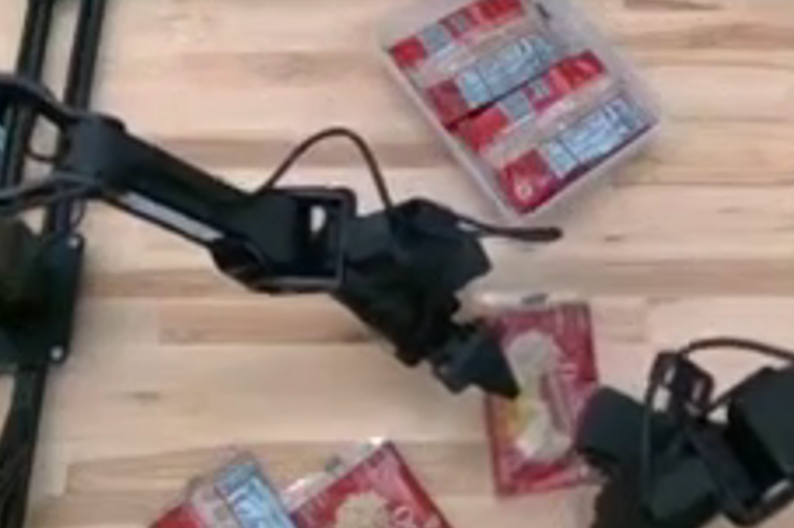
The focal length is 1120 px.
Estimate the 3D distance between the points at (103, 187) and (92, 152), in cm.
2.5
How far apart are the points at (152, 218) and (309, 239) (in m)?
0.14
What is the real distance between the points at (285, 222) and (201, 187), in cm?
8.8
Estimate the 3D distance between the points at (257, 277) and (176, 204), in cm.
11.1
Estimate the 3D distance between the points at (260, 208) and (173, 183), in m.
0.09
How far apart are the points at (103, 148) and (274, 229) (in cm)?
16.4
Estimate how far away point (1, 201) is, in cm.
68.1
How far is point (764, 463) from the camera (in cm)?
74.1
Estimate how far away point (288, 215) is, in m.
0.85
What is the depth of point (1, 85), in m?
0.71
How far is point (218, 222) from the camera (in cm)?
79.0
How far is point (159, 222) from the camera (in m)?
0.77
